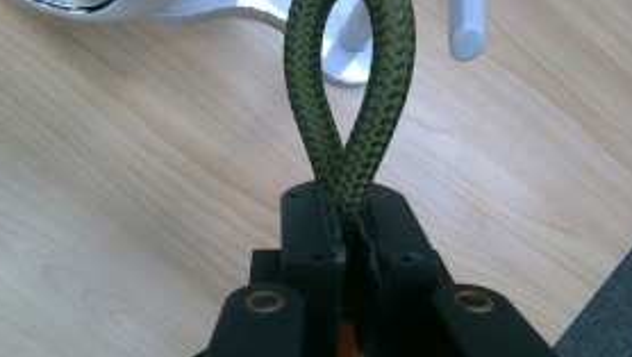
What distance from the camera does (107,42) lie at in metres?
0.30

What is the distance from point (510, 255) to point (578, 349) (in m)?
0.90

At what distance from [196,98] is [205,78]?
14mm

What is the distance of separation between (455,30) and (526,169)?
25.8 cm

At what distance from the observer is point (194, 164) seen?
309mm

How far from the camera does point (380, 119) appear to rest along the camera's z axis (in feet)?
0.29

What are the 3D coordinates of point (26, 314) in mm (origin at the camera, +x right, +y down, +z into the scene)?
(-186, 88, 306)

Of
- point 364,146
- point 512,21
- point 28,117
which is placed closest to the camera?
point 364,146

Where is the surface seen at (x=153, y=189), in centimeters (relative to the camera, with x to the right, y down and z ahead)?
(-10.2, 0.7, 30.8)

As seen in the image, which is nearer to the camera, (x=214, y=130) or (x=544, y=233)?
(x=214, y=130)

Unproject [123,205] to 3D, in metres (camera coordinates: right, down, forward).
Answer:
(-0.121, 0.017, 0.307)

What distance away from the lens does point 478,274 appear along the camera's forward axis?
330mm

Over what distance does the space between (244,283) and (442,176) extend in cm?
14.5

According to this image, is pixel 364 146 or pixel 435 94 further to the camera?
pixel 435 94

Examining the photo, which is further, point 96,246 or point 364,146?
point 96,246

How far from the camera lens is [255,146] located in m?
0.31

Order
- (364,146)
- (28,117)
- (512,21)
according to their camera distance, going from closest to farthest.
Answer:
(364,146) → (28,117) → (512,21)

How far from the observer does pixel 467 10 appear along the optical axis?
0.330 ft

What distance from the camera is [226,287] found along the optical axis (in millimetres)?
316

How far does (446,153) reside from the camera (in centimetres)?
32.2

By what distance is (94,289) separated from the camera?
1.013ft

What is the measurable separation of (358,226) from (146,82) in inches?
9.70

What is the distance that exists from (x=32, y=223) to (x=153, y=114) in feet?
0.34
